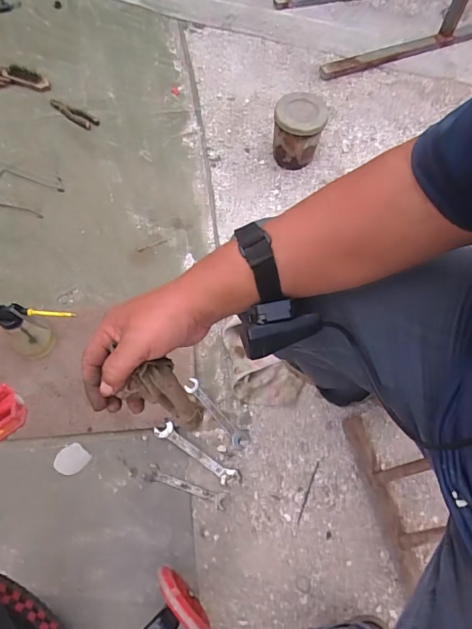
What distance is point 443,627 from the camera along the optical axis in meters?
0.317

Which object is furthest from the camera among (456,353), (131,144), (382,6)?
(382,6)

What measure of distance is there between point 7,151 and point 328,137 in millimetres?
839

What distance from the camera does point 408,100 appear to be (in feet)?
3.809

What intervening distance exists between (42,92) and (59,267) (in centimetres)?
59.6

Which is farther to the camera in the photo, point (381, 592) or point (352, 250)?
point (381, 592)

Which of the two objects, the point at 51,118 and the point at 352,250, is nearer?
the point at 352,250

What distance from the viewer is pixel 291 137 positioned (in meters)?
0.975

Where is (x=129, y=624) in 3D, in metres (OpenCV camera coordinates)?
(-0.162, 0.473, 0.642)

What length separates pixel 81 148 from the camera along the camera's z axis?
1096mm

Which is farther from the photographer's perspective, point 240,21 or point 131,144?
point 240,21

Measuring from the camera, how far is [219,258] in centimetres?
36.5

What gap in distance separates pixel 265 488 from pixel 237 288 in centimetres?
51.1

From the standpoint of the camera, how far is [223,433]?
0.786 m

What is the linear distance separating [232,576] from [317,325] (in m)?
0.533

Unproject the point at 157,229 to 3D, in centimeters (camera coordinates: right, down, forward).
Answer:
(-18.8, -20.4, 101.0)

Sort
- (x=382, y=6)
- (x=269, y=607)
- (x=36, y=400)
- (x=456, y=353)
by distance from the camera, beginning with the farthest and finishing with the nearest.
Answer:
(x=382, y=6), (x=36, y=400), (x=269, y=607), (x=456, y=353)

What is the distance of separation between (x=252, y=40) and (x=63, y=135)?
66.2 centimetres

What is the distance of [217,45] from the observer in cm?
132.1

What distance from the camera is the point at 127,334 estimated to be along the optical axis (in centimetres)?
35.1

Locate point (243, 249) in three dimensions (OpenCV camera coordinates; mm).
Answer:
(6, -55, 356)

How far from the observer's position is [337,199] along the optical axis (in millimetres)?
337

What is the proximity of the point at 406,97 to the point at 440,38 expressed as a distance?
227mm
